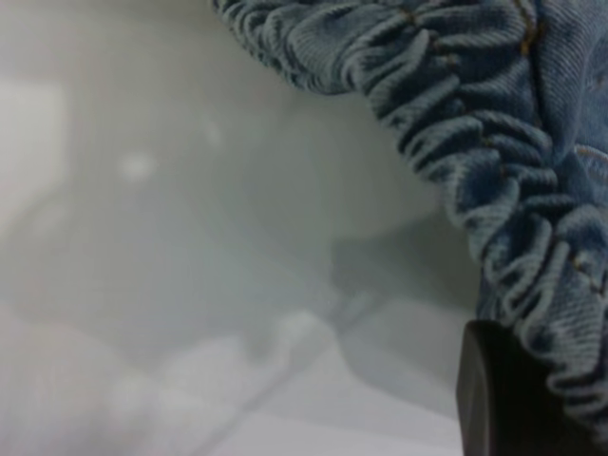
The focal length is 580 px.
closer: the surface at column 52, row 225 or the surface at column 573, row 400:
The surface at column 573, row 400
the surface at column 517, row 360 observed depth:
107 millimeters
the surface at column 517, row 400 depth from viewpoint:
94 millimeters
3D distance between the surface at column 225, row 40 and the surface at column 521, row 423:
154 millimeters
